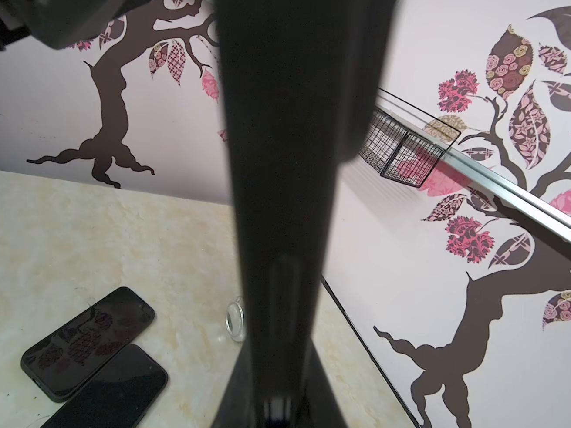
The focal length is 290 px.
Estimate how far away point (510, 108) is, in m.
0.55
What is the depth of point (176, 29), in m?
0.62
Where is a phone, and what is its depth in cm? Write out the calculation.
Pixel: (64, 359)
Edges: (70, 320), (107, 360)
Span in pixels = √((107 − 70)² + (360 − 320)²) = 54 px
Real span ≈ 7.1 cm
Depth = focal length × real span / span in pixels = 290 × 7.1 / 54 = 38.1 cm
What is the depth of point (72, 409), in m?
0.32
